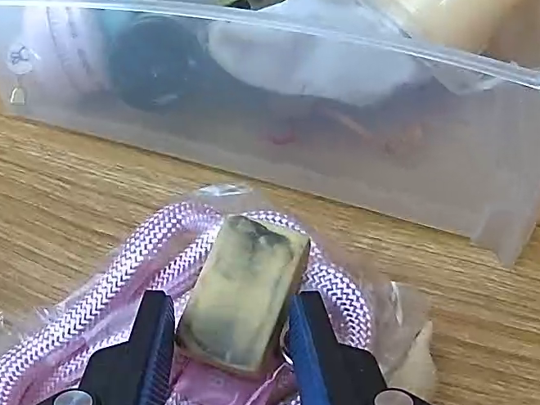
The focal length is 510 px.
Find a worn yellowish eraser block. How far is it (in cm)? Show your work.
Location: (232, 321)
Edge pixels: (216, 365), (269, 226)
Span in the image = √((269 − 216)² + (365 − 226)²) = 149 px
Real span ≈ 3.8 cm
Depth = focal length × real span / span in the image = 510 × 3.8 / 149 = 13.0 cm
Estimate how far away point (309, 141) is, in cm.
17.4
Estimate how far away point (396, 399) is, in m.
0.076
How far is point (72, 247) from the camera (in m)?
0.188
